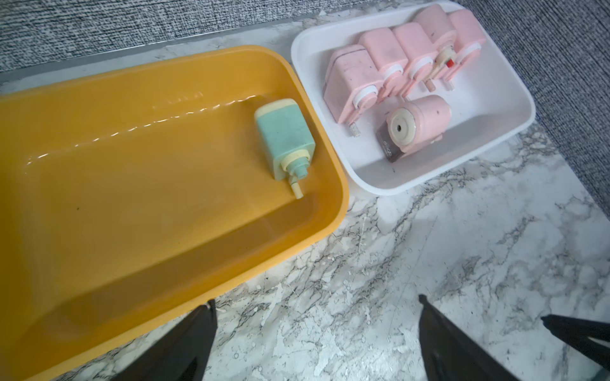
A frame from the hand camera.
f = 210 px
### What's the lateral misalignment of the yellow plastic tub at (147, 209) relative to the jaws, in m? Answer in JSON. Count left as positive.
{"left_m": 0.200}

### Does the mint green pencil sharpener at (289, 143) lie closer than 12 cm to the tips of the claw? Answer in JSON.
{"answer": false}

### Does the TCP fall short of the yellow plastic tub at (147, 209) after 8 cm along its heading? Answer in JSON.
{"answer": true}

